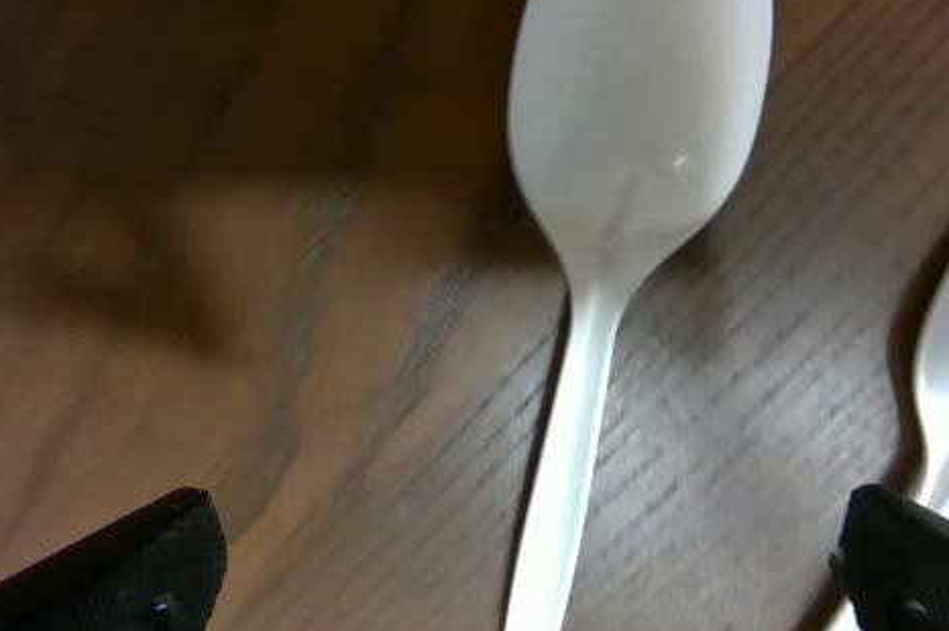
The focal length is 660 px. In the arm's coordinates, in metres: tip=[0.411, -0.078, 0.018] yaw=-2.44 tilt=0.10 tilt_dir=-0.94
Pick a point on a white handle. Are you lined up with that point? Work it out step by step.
White handle: at (563, 475)
Spot straight below the gripper: (518, 437)
Error right in the image ≈ 0.008 m
Error up in the image ≈ -0.007 m
Image right, in the arm's axes = (cos(yaw), sin(yaw)) = (cos(-2.44), sin(-2.44)) = (-0.764, -0.645)
Image up, in the arm's axes = (-sin(yaw), cos(yaw)) = (0.645, -0.764)
Move = error right × image right + error up × image up = 0.008 × (-0.764, -0.645) + (-0.007) × (0.645, -0.764) = (-0.011, 0.000) m
New position = tip + move = (0.411, -0.078) + (-0.011, 0.000) = (0.400, -0.078) m
Distance to move = √((-0.011)² + 0.000²) = 0.011 m
Lined up (within 0.02 m)? 0.011 < 0.02, so yes
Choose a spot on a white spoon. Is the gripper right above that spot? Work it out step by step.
White spoon: at (640, 66)
Spot straight below the gripper: (518, 437)
Error right in the image ≈ 0.018 m
Error up in the image ≈ 0.065 m
Image right, in the arm's axes = (cos(yaw), sin(yaw)) = (cos(-2.44), sin(-2.44)) = (-0.764, -0.645)
Image up, in the arm's axes = (-sin(yaw), cos(yaw)) = (0.645, -0.764)
Move = error right × image right + error up × image up = 0.018 × (-0.764, -0.645) + 0.065 × (0.645, -0.764) = (0.028, -0.061) m
New position = tip + move = (0.411, -0.078) + (0.028, -0.061) = (0.439, -0.139) m
Distance to move = √(0.028² + (-0.061)²) = 0.067 m
Lined up (within 0.02 m)? 0.067 ≥ 0.02, so no
